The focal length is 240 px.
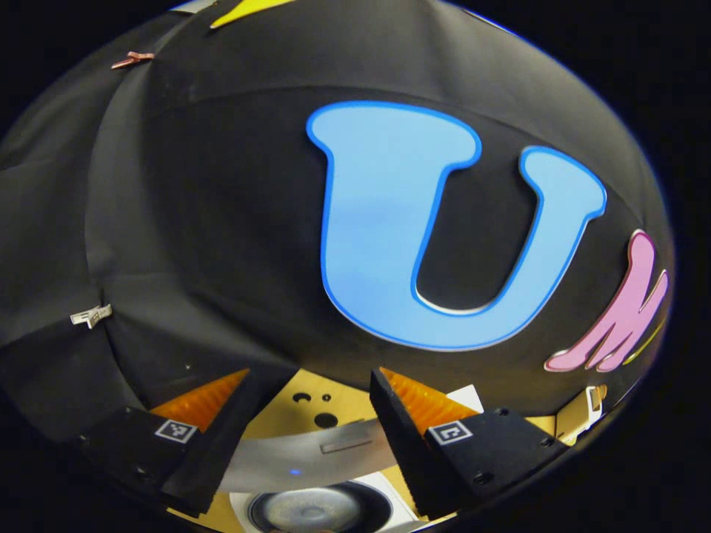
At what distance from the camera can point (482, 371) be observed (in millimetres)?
315

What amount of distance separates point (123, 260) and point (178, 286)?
143 mm

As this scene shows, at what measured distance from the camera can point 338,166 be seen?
219 mm

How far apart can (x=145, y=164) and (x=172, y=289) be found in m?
0.31

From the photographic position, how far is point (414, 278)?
0.26 meters

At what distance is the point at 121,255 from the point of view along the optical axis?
297 millimetres

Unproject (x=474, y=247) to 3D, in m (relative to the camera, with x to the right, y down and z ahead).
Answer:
(0.124, -0.022, 0.224)

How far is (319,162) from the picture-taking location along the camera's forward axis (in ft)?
0.73

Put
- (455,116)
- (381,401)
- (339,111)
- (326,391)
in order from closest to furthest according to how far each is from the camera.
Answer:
(381,401) → (455,116) → (339,111) → (326,391)

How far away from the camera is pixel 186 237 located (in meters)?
0.33

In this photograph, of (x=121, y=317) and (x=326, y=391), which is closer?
(x=121, y=317)

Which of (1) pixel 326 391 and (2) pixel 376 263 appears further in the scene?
(1) pixel 326 391

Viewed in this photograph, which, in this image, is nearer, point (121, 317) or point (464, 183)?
point (464, 183)

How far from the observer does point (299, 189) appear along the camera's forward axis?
24.3 cm

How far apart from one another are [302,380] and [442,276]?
0.45 meters

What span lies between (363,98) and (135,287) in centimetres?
54.5

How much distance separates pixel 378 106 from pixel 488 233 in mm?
174

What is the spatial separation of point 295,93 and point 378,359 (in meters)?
0.43

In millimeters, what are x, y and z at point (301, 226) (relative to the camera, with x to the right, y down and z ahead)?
(-62, -53, 266)

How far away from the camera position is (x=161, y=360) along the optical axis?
398 millimetres

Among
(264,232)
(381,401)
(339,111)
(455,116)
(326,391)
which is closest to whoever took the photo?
(381,401)

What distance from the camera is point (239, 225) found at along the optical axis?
291mm

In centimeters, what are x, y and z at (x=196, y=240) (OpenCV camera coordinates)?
(-26.2, -5.3, 33.0)
